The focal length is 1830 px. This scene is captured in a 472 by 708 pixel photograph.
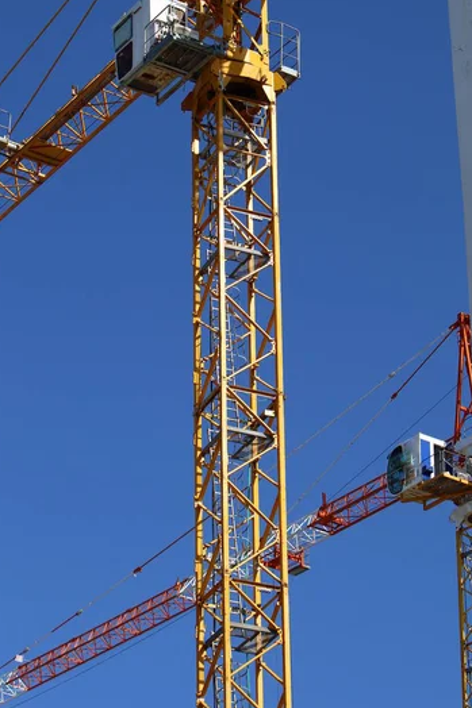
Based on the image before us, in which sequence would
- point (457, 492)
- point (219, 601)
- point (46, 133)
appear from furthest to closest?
1. point (457, 492)
2. point (46, 133)
3. point (219, 601)

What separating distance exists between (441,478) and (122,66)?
32174 mm

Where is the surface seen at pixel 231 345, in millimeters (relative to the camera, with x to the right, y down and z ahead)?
(-96, -207, 43125)

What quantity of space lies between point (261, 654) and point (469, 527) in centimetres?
3910

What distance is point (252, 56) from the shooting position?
44.8 metres

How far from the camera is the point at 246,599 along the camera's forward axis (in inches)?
1566

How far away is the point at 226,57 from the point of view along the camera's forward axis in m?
44.3

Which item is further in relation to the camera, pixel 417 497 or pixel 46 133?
pixel 417 497

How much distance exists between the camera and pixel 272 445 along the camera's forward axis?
138 ft

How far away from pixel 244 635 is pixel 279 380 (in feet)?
20.4

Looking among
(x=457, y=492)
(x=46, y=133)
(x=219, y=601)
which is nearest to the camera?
(x=219, y=601)

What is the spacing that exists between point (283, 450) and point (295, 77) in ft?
32.7

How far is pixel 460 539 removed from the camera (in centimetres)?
7849

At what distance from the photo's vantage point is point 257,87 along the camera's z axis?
4479 cm

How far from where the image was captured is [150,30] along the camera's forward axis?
4486cm

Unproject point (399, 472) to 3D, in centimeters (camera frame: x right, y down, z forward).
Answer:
(666, 481, 7458)

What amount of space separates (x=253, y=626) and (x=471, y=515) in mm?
38120

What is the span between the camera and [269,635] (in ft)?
131

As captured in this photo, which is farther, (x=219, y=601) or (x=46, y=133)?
(x=46, y=133)

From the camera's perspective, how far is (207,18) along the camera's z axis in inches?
1815

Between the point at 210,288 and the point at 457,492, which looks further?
the point at 457,492

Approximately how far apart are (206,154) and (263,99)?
6.40ft

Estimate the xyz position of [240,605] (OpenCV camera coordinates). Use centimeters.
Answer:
(9, 553, 4018)
